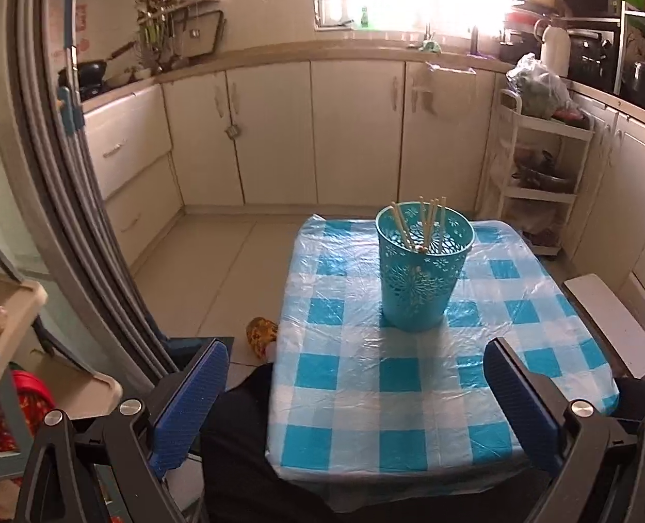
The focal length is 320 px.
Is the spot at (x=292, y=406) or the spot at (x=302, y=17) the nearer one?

Looking at the spot at (x=292, y=406) and the spot at (x=302, y=17), what sits nearer the lens is the spot at (x=292, y=406).

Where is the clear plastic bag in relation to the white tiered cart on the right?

On top of the cart.

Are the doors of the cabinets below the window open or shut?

The cabinet doors below the window are shut.

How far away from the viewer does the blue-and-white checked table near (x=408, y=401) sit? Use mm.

From the lens, the blue-and-white checked table near (x=408, y=401) is about 365 mm away.

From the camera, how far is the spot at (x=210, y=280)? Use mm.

The distance between the lens and the spot at (x=210, y=280) is 1228 mm.

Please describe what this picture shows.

The picture shows a kitchen with pale cabinets, where a gripper faces a small table with a checked covering and a perforated teal container holding several thin sticks.

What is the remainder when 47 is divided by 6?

The remainder is 5.

